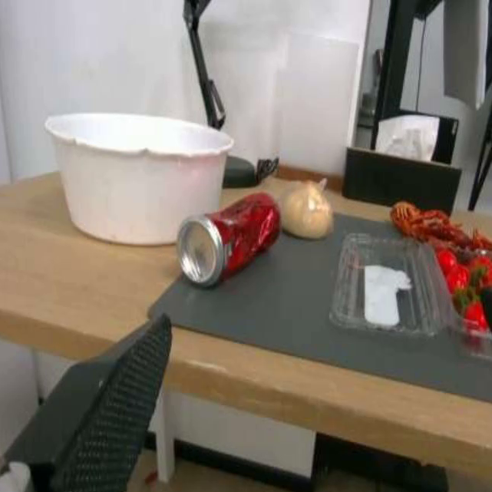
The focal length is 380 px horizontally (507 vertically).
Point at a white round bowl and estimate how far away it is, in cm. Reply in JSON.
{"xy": [140, 173], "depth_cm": 40.8}
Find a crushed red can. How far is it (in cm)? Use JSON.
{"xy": [219, 242], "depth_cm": 36.3}
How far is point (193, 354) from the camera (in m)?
0.29
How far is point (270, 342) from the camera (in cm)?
32.1
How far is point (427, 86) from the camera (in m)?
2.56
